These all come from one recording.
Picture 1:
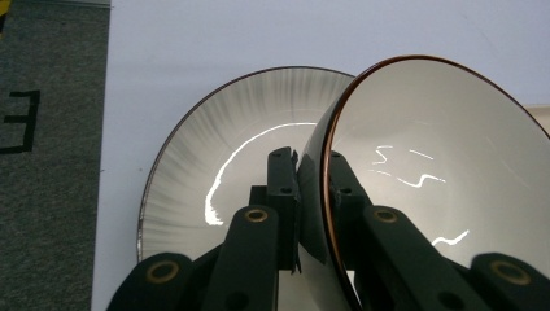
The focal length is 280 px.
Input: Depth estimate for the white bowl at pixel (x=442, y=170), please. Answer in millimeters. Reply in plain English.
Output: I'd estimate 134 mm.
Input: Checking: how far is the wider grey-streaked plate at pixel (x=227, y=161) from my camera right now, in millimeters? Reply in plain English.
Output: That's 156 mm.
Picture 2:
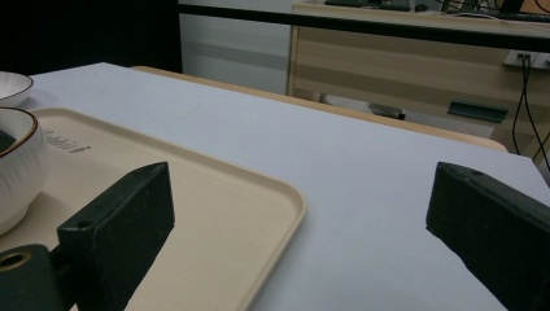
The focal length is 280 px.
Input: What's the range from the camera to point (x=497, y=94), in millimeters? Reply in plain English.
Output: The camera is 1153 mm from point (x=497, y=94).
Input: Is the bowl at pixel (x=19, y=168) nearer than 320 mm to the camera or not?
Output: yes
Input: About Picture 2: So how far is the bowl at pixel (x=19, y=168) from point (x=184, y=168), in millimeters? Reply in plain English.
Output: They're about 129 mm apart.
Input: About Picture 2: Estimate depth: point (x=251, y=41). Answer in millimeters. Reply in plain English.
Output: The depth is 1535 mm.
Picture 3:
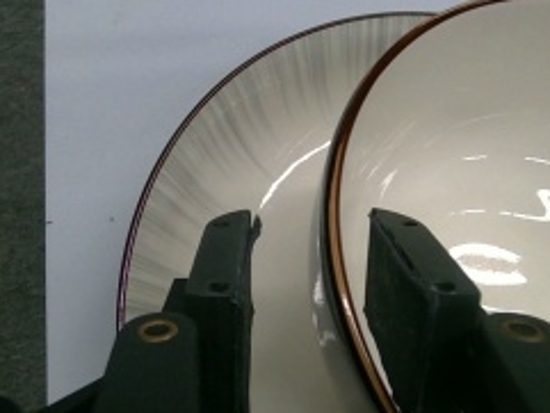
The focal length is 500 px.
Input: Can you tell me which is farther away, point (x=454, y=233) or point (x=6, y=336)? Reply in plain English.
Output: That's point (x=6, y=336).
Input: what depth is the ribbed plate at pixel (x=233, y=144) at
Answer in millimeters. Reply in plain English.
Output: Roughly 142 mm from the viewpoint.
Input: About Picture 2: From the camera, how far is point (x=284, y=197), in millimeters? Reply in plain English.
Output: Its depth is about 246 mm.
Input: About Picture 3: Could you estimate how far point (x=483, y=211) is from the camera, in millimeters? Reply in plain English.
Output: Maybe 148 mm.
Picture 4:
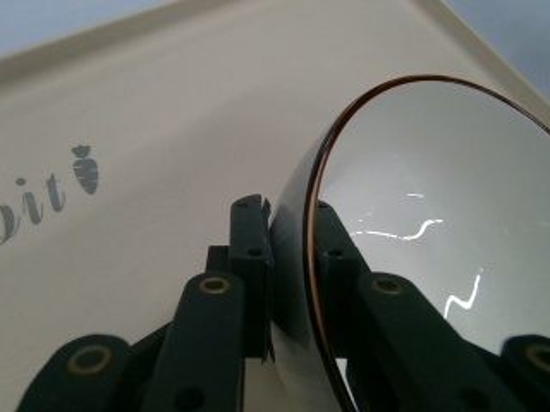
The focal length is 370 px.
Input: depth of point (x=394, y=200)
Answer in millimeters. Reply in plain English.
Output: Approximately 142 mm.
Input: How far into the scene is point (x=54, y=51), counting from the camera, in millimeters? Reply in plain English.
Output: It's about 136 mm away.
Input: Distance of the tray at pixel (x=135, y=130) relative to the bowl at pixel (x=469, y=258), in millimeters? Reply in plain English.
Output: Estimated: 137 mm.
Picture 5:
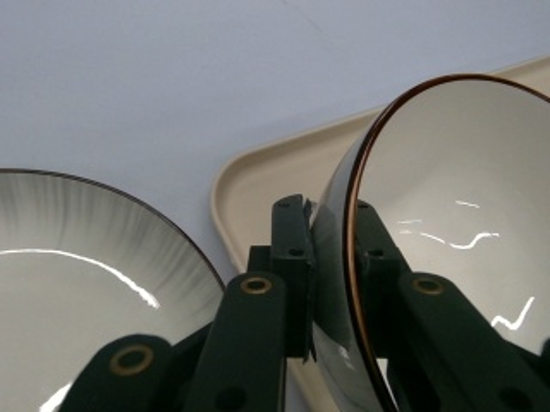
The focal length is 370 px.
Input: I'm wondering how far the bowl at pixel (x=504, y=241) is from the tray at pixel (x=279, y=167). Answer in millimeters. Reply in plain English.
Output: ~120 mm
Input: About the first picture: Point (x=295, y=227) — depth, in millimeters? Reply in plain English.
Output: 78 mm, roughly.
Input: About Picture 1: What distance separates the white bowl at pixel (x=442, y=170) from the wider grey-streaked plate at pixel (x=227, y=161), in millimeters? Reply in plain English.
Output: Around 109 mm.
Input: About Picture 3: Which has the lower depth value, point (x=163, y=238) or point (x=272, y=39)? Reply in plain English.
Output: Going with point (x=163, y=238).
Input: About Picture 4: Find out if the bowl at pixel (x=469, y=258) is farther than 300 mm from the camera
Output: no
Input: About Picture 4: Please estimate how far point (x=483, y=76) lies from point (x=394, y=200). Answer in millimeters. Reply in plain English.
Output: Estimated: 172 mm.
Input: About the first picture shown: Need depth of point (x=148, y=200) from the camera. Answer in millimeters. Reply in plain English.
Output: About 117 mm from the camera.
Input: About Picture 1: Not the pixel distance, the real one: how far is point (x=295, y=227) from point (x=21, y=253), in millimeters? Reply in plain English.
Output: It comes to 824 mm.
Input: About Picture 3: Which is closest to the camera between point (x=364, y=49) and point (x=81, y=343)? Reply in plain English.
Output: Point (x=81, y=343) is closer.
